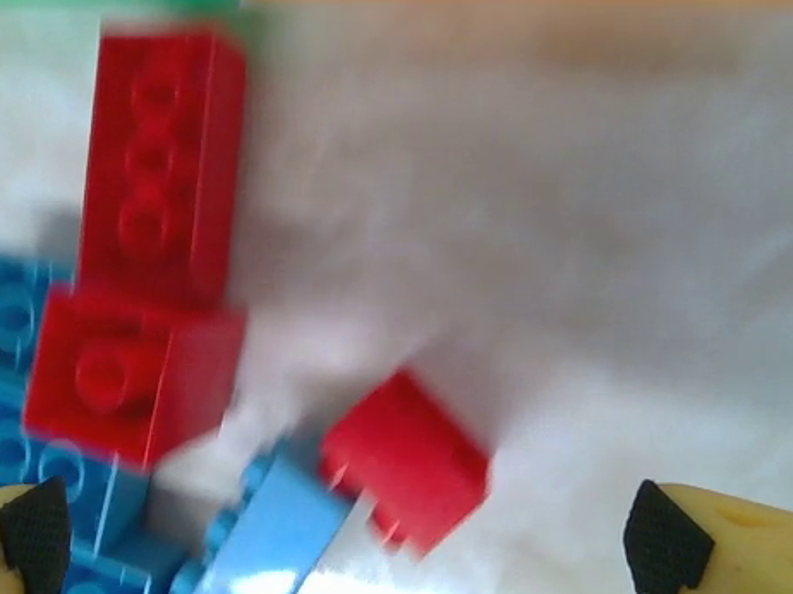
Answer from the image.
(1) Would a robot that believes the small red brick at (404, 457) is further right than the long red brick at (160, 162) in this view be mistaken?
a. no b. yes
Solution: a.
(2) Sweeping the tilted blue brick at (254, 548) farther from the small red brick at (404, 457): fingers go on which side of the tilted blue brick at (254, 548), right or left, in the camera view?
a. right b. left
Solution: a.
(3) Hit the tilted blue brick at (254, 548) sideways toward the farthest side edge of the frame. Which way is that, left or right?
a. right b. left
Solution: a.
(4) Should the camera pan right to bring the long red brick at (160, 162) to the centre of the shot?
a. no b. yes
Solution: a.
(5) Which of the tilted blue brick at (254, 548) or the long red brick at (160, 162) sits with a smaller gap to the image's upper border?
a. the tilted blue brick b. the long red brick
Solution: b.
